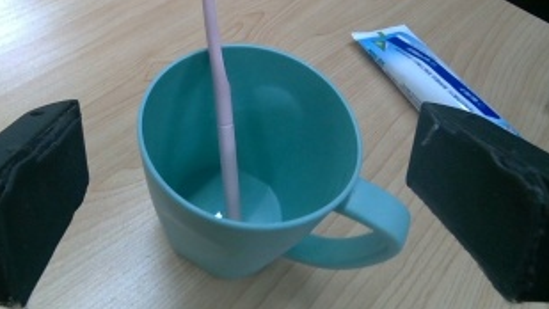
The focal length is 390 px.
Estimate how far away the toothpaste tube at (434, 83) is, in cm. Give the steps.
Real size ≈ 3.8 cm
Opposite edges: (414, 105), (449, 69)
Size in the image = √((449 − 414)² + (105 − 69)²) = 50 px
Distance = focal length × real size ÷ size in the image = 390 × 3.8 ÷ 50 = 29.6 cm
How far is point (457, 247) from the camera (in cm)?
23.7
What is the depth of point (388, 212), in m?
0.14
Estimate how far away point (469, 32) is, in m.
0.36
